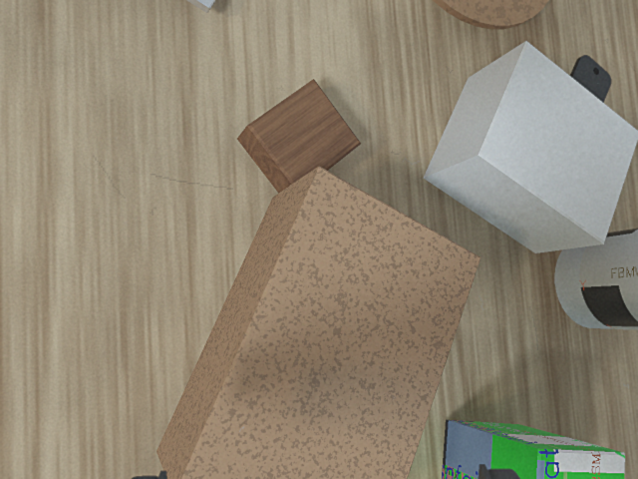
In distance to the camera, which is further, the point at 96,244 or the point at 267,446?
the point at 96,244

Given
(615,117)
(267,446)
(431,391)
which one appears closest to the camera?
(267,446)

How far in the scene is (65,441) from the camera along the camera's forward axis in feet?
0.596

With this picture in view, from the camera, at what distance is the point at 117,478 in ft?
0.610

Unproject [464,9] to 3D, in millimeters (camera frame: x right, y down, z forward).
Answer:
(68, -108, 260)

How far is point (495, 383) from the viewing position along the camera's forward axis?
0.246 metres

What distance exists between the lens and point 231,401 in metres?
0.152

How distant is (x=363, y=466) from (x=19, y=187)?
0.144 meters

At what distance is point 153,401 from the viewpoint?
0.633 ft

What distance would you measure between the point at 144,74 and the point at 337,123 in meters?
0.075

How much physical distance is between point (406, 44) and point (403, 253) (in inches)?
4.70

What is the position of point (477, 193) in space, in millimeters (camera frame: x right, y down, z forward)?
(67, -20, 235)

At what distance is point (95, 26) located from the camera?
20.1cm

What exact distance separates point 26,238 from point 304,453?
11.6 centimetres

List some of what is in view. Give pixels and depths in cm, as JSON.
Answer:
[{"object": "box", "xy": [323, 343], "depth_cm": 16.3}, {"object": "key", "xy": [591, 78], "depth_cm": 28.7}, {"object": "block", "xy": [298, 137], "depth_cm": 20.5}]

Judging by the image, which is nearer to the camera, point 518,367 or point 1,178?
point 1,178

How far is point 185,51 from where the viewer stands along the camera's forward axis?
21.3cm

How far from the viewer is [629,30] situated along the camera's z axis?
1.005ft
